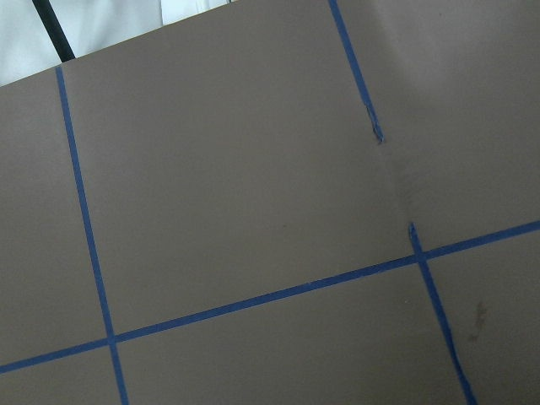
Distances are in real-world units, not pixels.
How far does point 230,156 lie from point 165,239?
5.43 inches

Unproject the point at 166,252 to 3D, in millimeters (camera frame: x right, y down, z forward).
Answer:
(-135, 62, 512)

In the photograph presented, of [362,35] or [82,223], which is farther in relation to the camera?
[82,223]

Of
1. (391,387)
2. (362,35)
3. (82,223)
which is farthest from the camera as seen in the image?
(82,223)

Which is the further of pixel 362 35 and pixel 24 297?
pixel 24 297

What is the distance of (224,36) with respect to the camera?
536 millimetres

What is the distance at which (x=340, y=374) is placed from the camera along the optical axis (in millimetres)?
459

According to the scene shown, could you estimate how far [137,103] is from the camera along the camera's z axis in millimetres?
545

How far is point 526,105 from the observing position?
1.507 ft

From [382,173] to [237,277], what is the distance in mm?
220

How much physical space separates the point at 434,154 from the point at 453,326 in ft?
0.655

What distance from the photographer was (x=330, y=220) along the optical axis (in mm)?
482

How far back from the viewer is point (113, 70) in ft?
1.830

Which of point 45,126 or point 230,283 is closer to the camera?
point 230,283

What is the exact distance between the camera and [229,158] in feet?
1.684

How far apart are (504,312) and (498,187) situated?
0.141 meters

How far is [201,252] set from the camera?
50.5 cm

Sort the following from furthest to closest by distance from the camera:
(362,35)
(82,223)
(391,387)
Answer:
(82,223) > (362,35) > (391,387)

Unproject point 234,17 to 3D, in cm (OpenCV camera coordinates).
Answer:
(-5.0, -25.7, 53.7)

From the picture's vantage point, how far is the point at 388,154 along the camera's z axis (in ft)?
1.574

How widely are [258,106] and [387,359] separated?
13.67 inches

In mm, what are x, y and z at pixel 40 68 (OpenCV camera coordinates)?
(-397, -235, 675)

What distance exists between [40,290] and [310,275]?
37.1 cm
